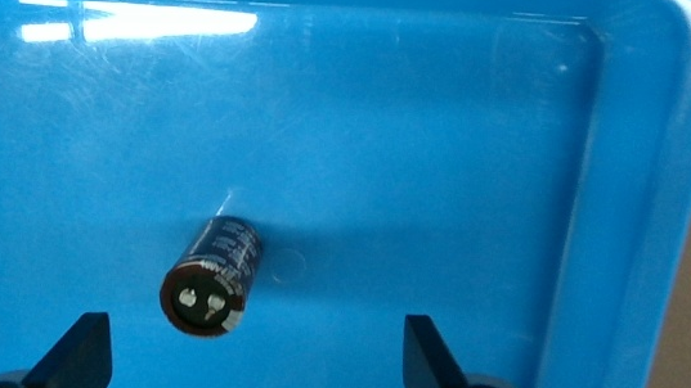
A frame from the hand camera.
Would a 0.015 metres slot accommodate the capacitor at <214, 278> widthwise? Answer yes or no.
no
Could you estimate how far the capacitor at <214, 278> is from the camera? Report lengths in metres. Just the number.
0.168
